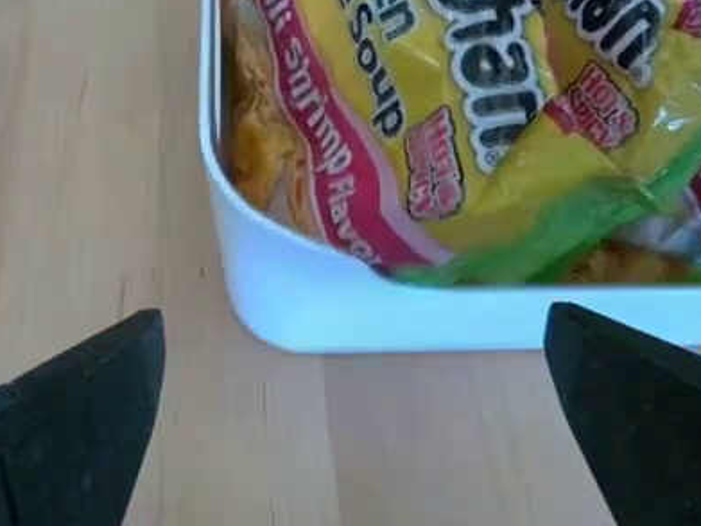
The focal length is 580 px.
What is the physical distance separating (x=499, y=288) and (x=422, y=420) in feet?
0.208

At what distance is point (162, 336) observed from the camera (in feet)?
0.335

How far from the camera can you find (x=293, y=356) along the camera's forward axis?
0.564 feet

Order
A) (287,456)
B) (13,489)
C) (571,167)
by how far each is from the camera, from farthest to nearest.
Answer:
(287,456) → (571,167) → (13,489)

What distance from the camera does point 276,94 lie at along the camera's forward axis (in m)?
0.141

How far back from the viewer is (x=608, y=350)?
92mm

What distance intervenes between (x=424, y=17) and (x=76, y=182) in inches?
5.06

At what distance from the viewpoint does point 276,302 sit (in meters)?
0.138

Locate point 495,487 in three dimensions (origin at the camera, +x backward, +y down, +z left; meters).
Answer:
(-0.169, 0.062, -0.040)

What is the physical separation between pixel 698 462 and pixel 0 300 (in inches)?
6.52

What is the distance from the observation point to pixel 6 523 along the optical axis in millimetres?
58

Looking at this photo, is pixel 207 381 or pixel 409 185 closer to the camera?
pixel 409 185

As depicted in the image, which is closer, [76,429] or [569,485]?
[76,429]

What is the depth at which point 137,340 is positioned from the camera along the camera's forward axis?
9.0 cm

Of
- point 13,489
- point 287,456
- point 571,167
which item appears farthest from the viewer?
point 287,456

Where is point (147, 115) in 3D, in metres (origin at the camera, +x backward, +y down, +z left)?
(-0.198, -0.052, 0.071)

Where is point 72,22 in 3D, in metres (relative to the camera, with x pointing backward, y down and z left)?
(-0.209, -0.091, 0.106)

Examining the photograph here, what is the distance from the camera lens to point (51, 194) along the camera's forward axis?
0.580ft

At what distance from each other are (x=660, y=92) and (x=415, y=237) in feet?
0.175

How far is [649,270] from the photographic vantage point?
15.0cm

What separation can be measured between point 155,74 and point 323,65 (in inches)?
4.27

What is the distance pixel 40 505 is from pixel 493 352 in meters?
0.147
